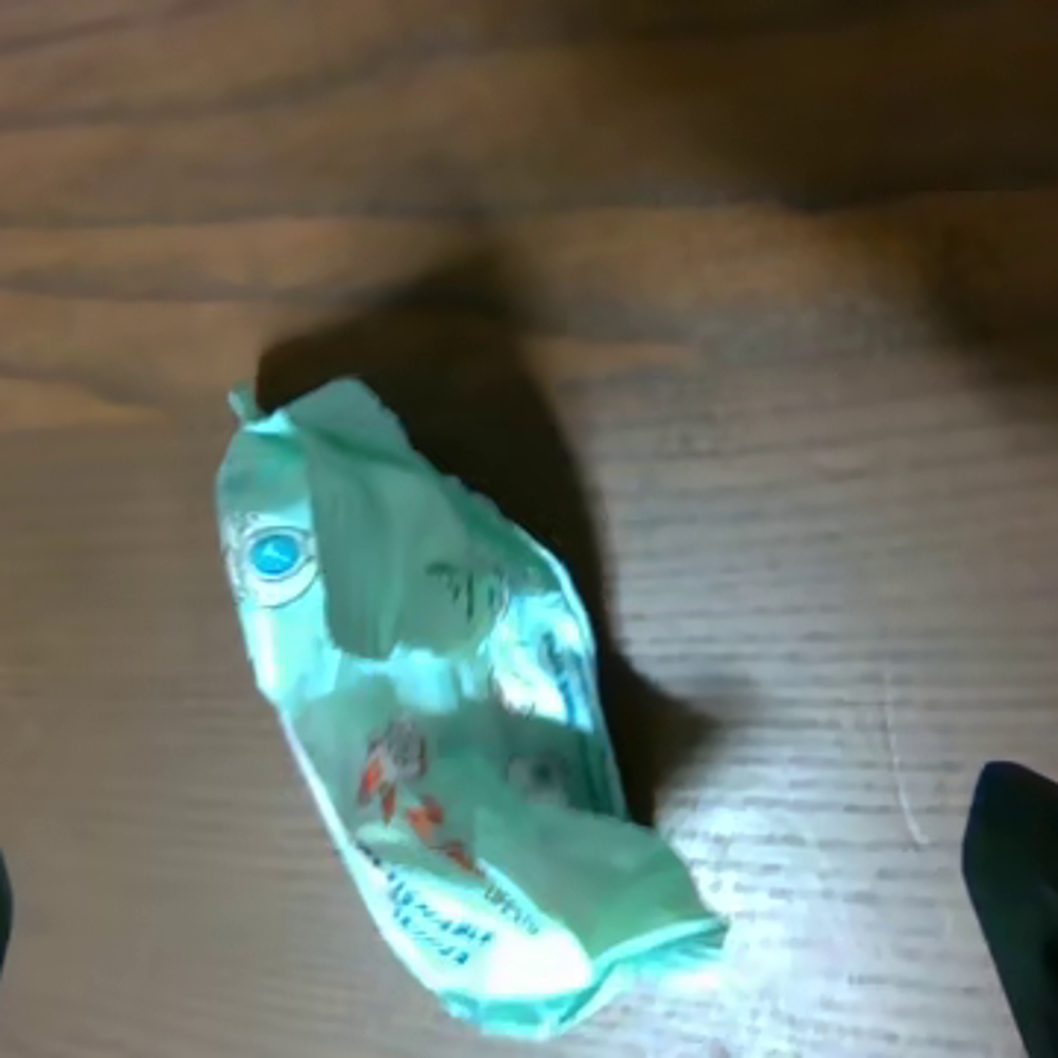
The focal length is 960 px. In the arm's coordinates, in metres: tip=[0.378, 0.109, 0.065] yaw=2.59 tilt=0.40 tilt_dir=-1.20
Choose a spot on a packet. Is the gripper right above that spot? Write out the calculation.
Packet: at (442, 739)
Where the gripper would land: (589, 669)
Offset right in the image ≈ -0.019 m
Offset up in the image ≈ -0.008 m
Image right, in the arm's axes = (cos(yaw), sin(yaw)) = (cos(2.59), sin(2.59)) = (-0.852, 0.524)
Image up, in the arm's axes = (-sin(yaw), cos(yaw)) = (-0.524, -0.852)
Move = offset right × image right + offset up × image up = -0.019 × (-0.852, 0.524) + (-0.008) × (-0.524, -0.852) = (0.020, -0.003) m
Target = tip + move = (0.378, 0.109) + (0.020, -0.003) = (0.398, 0.106) m
Length of the move = √(0.020² + (-0.003)²) = 0.02022 m
Lined up (within 0.02 m)? 0.02022 ≥ 0.02, so no
